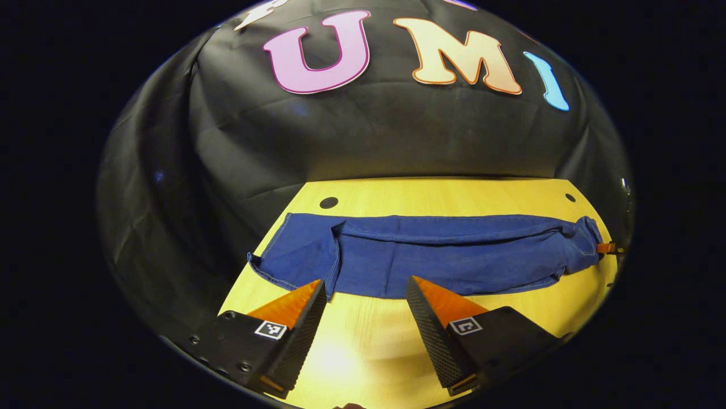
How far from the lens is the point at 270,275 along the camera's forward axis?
0.305 m

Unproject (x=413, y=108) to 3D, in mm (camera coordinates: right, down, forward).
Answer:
(123, -278, 370)

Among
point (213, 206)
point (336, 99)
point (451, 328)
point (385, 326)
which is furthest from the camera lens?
point (213, 206)

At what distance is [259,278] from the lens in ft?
1.030

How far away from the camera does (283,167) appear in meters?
0.566

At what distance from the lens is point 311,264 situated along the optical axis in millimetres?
321

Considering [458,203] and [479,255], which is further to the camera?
[458,203]

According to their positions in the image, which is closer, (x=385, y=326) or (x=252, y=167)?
(x=385, y=326)

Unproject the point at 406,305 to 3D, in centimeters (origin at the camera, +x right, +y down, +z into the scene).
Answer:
(6.6, 16.9, 23.9)

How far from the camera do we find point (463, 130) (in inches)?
14.97

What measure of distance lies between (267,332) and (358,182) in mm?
532

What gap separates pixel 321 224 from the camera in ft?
1.380

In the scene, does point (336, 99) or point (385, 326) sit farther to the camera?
point (336, 99)

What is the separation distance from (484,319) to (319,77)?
545 millimetres

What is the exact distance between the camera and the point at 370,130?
1.441ft

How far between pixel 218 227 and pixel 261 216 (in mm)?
199

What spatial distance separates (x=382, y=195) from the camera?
0.491m

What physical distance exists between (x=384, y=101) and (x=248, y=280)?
1.853 feet

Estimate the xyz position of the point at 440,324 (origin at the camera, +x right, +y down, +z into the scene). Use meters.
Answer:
(0.042, 0.070, 0.072)

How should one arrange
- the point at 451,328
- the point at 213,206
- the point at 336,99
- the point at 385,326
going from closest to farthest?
the point at 451,328
the point at 385,326
the point at 336,99
the point at 213,206

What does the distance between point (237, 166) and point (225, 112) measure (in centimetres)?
24.2

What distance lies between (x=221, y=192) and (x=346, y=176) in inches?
20.47

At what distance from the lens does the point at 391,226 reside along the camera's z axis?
0.377m
